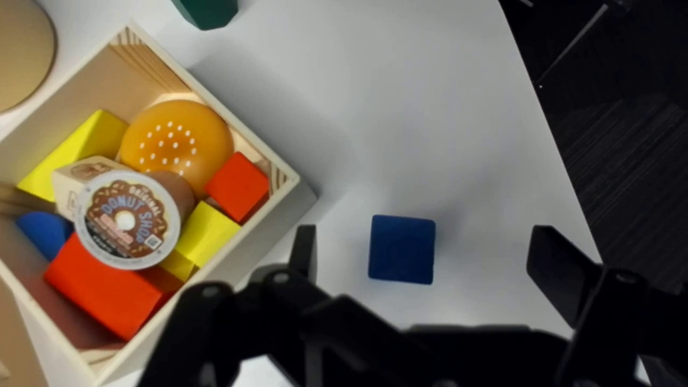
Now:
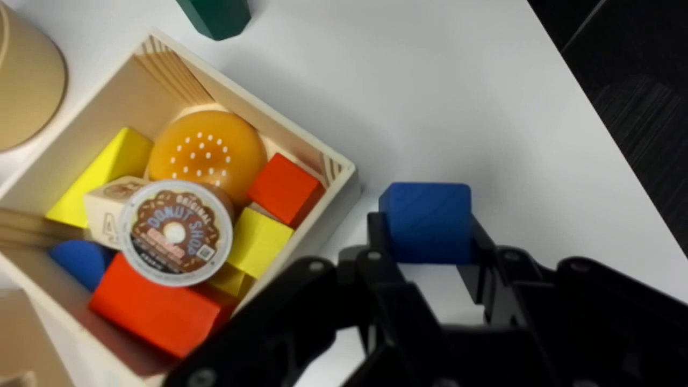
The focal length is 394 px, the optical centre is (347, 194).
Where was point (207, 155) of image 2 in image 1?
[175, 144]
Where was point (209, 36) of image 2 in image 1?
[195, 26]
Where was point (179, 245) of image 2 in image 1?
[129, 232]
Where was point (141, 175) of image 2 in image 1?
[113, 156]
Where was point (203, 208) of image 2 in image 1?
[154, 201]
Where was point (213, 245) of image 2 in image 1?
[160, 235]
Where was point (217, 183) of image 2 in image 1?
[181, 172]
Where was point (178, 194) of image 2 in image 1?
[132, 185]
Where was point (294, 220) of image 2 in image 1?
[243, 219]
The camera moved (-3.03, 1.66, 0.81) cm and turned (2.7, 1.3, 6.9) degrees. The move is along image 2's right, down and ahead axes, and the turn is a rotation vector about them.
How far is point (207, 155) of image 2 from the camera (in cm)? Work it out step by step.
Match in image 1: (175, 144)
Lens distortion: small
Without the rotation = (175, 144) rotated by (-2.7, -1.3, -6.9) degrees = (161, 184)
Parallax in x = 161 - 207 = -46 px
Pixels from centre = 161 - 347 = -186 px
Depth = (focal length × move right - pixels from centre × move ahead) / parallax = (394 × (-3.03) - (-186) × 0.81) / (-46) = (-1193.82 - (-150.66)) / (-46) = -1043.16 / (-46) = 22.7 cm
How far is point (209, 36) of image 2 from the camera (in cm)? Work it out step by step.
Match in image 1: (195, 26)
Lens distortion: small
Without the rotation = (195, 26) rotated by (-2.7, -1.3, -6.9) degrees = (170, 66)
Parallax in x = 170 - 209 = -39 px
Pixels from centre = 170 - 347 = -177 px
Depth = (focal length × move right - pixels from centre × move ahead) / parallax = (394 × (-3.03) - (-177) × 0.81) / (-39) = (-1193.82 - (-143.37)) / (-39) = -1050.45 / (-39) = 26.9 cm
